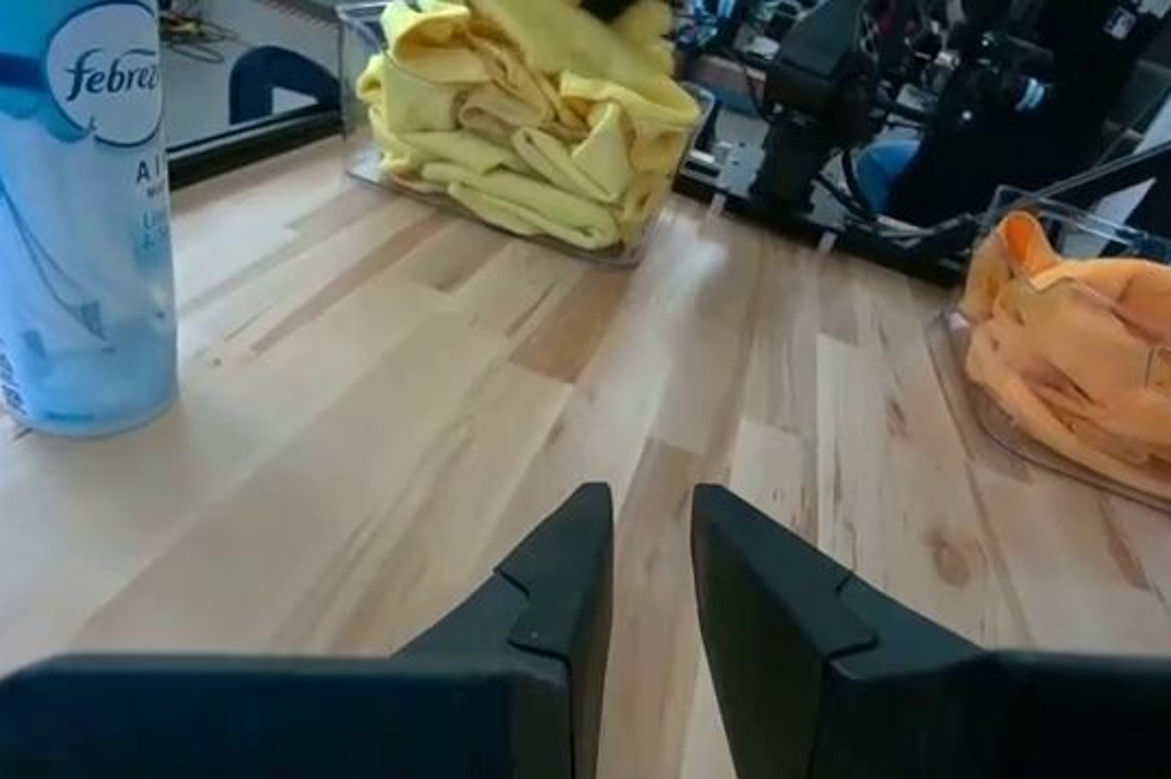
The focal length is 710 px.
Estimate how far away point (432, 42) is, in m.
0.453
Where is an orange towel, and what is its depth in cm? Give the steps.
Pixel: (1076, 366)
Edges: (1086, 463), (1157, 265)
Size in pixels = √((1157 − 1086)² + (463 − 265)²) = 210 px
Physical size ≈ 12.1 cm
Depth = focal length × physical size ÷ size in pixels = 710 × 12.1 ÷ 210 = 40.9 cm
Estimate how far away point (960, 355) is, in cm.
53.6
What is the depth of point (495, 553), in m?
0.264
